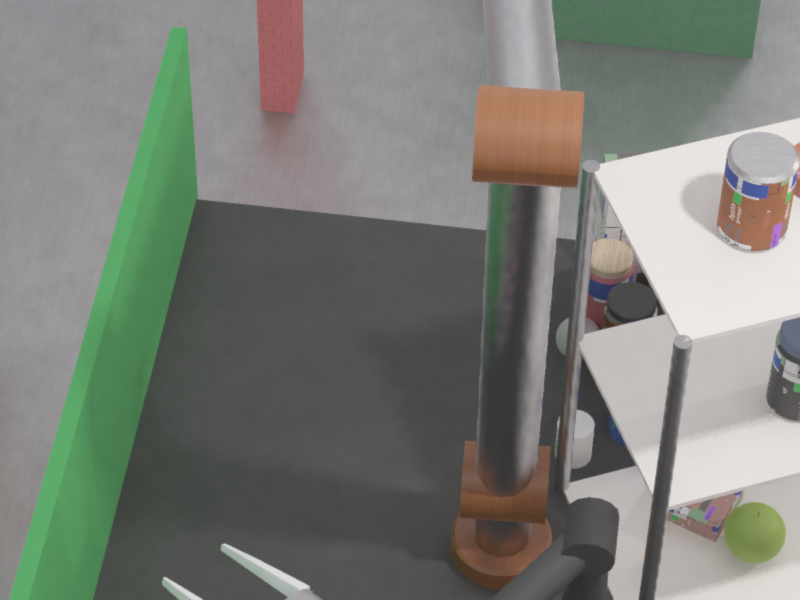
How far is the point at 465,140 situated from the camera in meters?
4.917

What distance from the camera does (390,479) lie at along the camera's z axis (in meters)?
3.292

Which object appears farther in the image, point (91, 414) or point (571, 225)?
point (571, 225)

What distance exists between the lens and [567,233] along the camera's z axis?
4765 mm

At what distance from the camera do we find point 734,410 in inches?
118.17

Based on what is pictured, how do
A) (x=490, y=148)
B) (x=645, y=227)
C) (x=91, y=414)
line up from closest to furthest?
1. (x=490, y=148)
2. (x=645, y=227)
3. (x=91, y=414)

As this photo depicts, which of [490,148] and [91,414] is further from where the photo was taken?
[91,414]

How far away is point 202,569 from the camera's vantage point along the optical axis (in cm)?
319.9

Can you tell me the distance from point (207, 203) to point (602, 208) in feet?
1.799

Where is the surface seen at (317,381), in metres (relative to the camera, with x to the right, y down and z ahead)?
(-0.105, 0.104, 3.395)

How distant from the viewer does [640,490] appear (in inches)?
129.00

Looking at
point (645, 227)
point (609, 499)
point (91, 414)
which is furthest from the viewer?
point (609, 499)

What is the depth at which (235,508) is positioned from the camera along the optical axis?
3260 millimetres

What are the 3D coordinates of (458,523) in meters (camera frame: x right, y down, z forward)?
(0.070, 0.268, 3.205)

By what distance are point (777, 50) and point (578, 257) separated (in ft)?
7.322

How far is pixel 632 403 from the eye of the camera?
3007mm

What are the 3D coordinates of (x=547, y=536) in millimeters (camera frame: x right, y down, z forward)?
(176, 283, 3194)

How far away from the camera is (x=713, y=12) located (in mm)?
4993

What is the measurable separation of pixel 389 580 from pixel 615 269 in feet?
1.625

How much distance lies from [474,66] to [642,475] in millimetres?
2203

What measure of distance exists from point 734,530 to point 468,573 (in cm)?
32.0

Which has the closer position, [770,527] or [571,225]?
[770,527]

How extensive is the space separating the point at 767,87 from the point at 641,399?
211.5 cm
